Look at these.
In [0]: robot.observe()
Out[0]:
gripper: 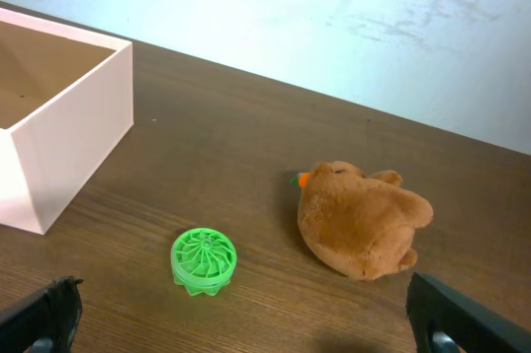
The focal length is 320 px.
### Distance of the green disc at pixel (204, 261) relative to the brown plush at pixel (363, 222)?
Around 0.127 meters.

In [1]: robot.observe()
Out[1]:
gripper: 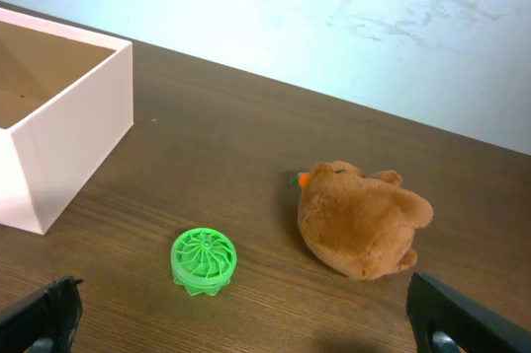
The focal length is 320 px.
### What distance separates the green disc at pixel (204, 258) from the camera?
Around 0.247 meters.

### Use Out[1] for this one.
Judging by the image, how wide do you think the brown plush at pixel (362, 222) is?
Around 0.095 meters.

